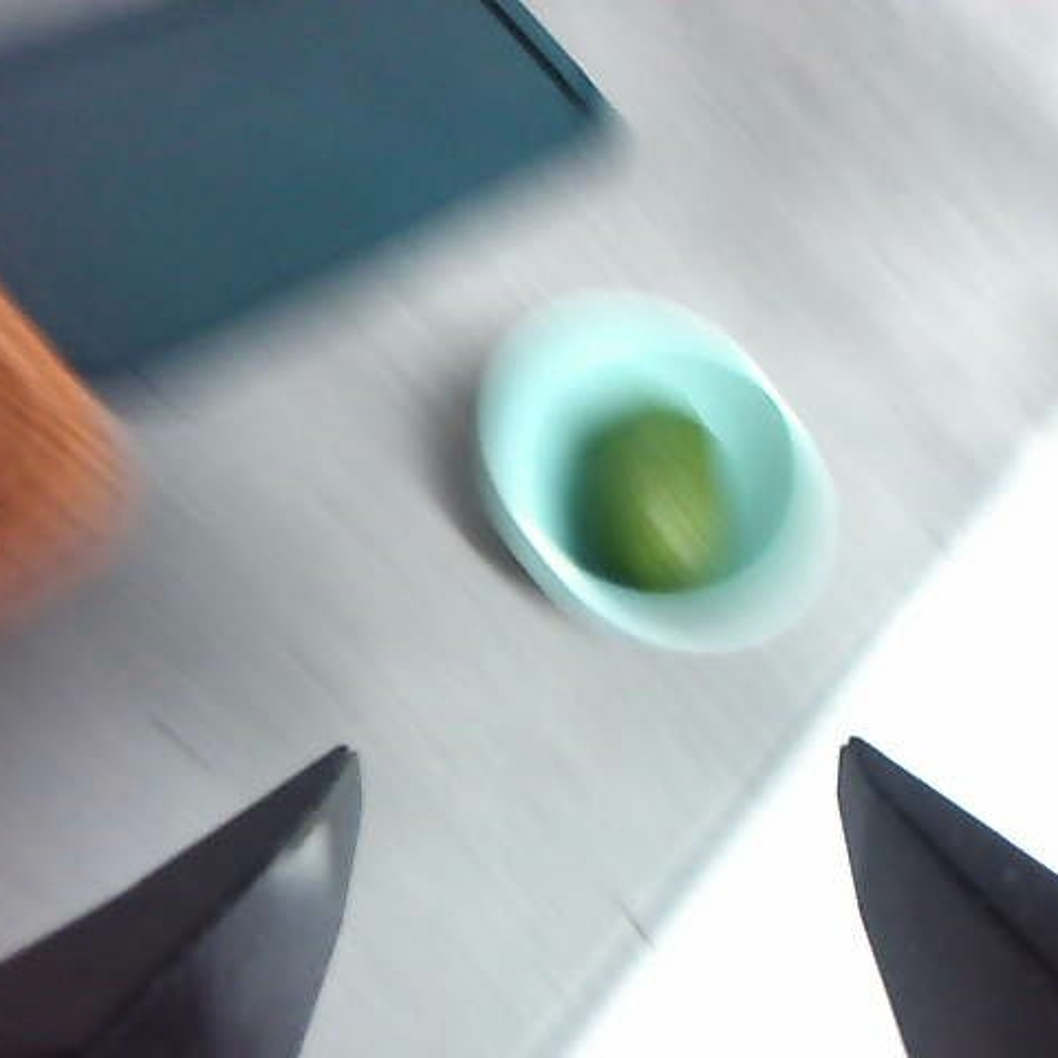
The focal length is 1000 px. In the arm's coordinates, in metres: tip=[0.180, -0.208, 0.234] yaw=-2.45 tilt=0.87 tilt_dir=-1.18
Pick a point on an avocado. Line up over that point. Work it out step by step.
Avocado: at (651, 499)
Where the gripper would land: (371, 928)
Offset right in the picture ≈ 0.074 m
Offset up in the picture ≈ 0.135 m
Picture right, in the arm's axes = (cos(yaw), sin(yaw)) = (cos(-2.45), sin(-2.45)) = (-0.770, -0.638)
Picture up, in the arm's axes = (-sin(yaw), cos(yaw)) = (0.638, -0.770)
Move = offset right × picture right + offset up × picture up = 0.074 × (-0.770, -0.638) + 0.135 × (0.638, -0.770) = (0.029, -0.151) m
Goal = tip + move = (0.180, -0.208) + (0.029, -0.151) = (0.209, -0.359) m
Length of the move = √(0.029² + (-0.151)²) = 0.154 m
Lined up already (within 0.02 m)? 0.154 ≥ 0.02, so no
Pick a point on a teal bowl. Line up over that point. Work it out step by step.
Teal bowl: at (523, 422)
Where the gripper would land: (371, 928)
Offset right in the picture ≈ 0.033 m
Offset up in the picture ≈ 0.170 m
Picture right, in the arm's axes = (cos(yaw), sin(yaw)) = (cos(-2.45), sin(-2.45)) = (-0.770, -0.638)
Picture up, in the arm's axes = (-sin(yaw), cos(yaw)) = (0.638, -0.770)
Move = offset right × picture right + offset up × picture up = 0.033 × (-0.770, -0.638) + 0.170 × (0.638, -0.770) = (0.083, -0.152) m
Goal = tip + move = (0.180, -0.208) + (0.083, -0.152) = (0.263, -0.360) m
Length of the move = √(0.083² + (-0.152)²) = 0.173 m
Lined up already (within 0.02 m)? 0.173 ≥ 0.02, so no
